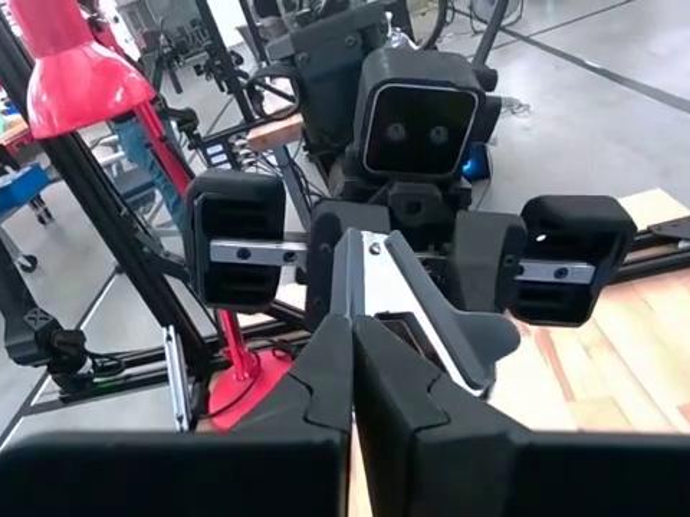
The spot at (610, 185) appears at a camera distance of 2308 millimeters.
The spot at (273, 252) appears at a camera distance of 204 millimeters.
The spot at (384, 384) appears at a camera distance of 75 millimeters.
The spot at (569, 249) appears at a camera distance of 220 millimeters.
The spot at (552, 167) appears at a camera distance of 2603 millimeters.
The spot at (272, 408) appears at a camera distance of 63 millimeters.
